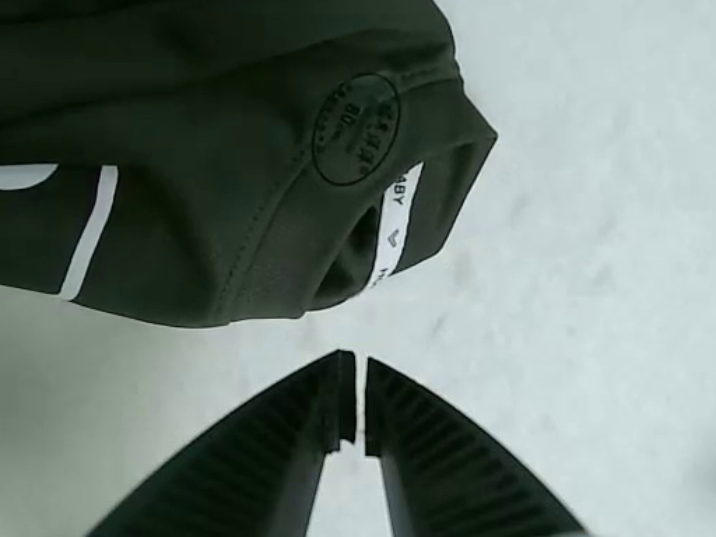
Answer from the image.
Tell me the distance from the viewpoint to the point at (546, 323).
20.0cm
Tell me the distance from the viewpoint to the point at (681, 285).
19.5cm
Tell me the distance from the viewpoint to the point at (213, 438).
10.5cm
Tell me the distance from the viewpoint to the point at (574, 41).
18.1cm
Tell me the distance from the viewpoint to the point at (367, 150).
15.9cm
